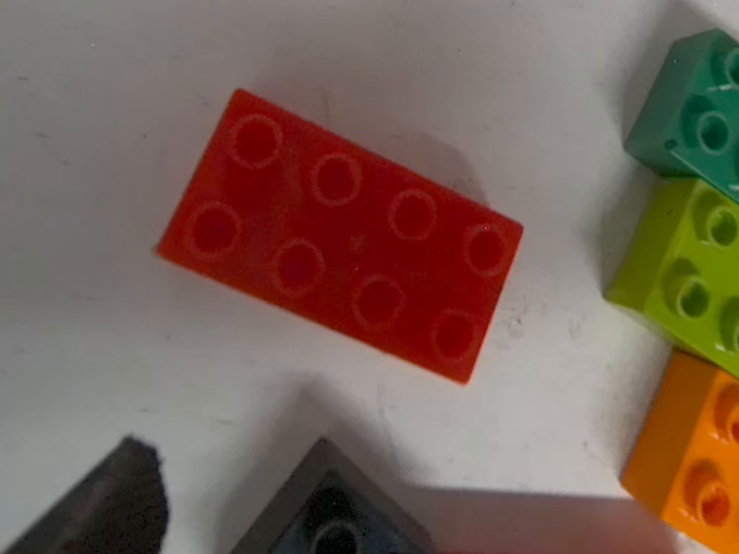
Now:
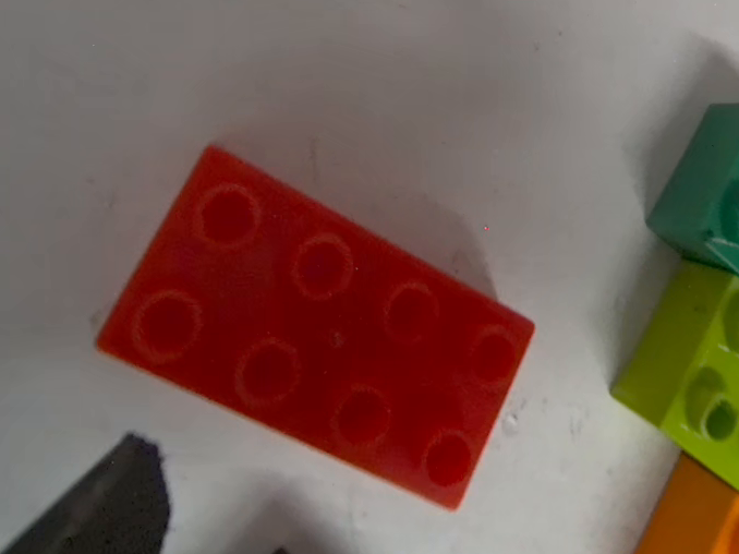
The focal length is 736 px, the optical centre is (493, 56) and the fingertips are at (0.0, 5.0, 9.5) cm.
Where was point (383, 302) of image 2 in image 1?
[388, 205]
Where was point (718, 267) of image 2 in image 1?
[686, 174]
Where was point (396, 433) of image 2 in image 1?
[407, 313]
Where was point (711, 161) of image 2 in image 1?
[674, 87]
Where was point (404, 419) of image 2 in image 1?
[414, 301]
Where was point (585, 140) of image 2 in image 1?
[561, 78]
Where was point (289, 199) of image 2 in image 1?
[305, 128]
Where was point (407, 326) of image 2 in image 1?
[410, 226]
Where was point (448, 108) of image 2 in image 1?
[437, 58]
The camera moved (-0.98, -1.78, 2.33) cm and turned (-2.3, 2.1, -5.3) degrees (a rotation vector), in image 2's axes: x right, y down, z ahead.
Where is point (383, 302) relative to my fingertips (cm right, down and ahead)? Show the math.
In image 1: (388, 205)
Lens distortion: small
Without the rotation = (388, 205) rotated by (2.3, -2.1, 5.3) degrees = (349, 164)
Parallax in y = 164 - 302 = -138 px
Pixels from centre = 164 - 56 = 108 px
Depth = (focal length * move down - pixels from centre * move ahead) / parallax = (736 * (-1.78) - 108 * 2.33) / (-138) = (-1310.08 - 251.64) / (-138) = -1561.72 / (-138) = 11.3 cm
Right of the camera ≈ -1.7 cm
Down from the camera ≈ 3.5 cm
Offset = (right, down, depth) - fingertips = (-1.7, 3.5, 11.3) - (0.0, 5.0, 9.5) = (-1.7, -1.5, 1.8) cm
Between the fingers? no
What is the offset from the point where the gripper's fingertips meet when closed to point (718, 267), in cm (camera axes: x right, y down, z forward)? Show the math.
In image 1: (686, 174)
Lens distortion: small
Without the rotation = (686, 174) rotated by (2.3, -2.1, 5.3) degrees = (646, 159)
Parallax in y = 159 - 267 = -108 px
Pixels from centre = 159 - 56 = 103 px
Depth = (focal length * move down - pixels from centre * move ahead) / parallax = (736 * (-1.78) - 103 * 2.33) / (-108) = (-1310.08 - 239.99) / (-108) = -1550.07 / (-108) = 14.4 cm
Right of the camera ≈ 4.4 cm
Down from the camera ≈ 3.9 cm
Offset = (right, down, depth) - fingertips = (4.4, 3.9, 14.4) - (0.0, 5.0, 9.5) = (4.4, -1.1, 4.9) cm
Between the fingers? no
